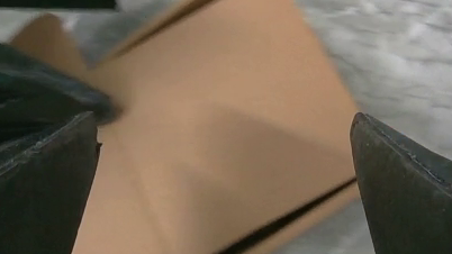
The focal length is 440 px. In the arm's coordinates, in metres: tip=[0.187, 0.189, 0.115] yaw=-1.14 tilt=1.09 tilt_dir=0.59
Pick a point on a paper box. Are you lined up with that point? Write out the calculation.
Paper box: pixel (226, 151)
Where the gripper would land if lowered vertically: (257, 131)
Gap right in the picture: about -0.013 m
Gap up in the picture: about -0.008 m
Picture right, in the arm's axes = (cos(yaw), sin(yaw)) = (cos(-1.14), sin(-1.14)) = (0.418, -0.909)
Picture up, in the arm's axes = (-sin(yaw), cos(yaw)) = (0.909, 0.418)
Move = gap right * picture right + gap up * picture up = -0.013 * (0.418, -0.909) + (-0.008) * (0.909, 0.418) = (-0.013, 0.008) m
New position = tip + move = (0.187, 0.189) + (-0.013, 0.008) = (0.174, 0.197) m
Length of the move = sqrt((-0.013)^2 + 0.008^2) = 0.015 m
Lined up (within 0.02 m)? 0.015 < 0.02, so yes
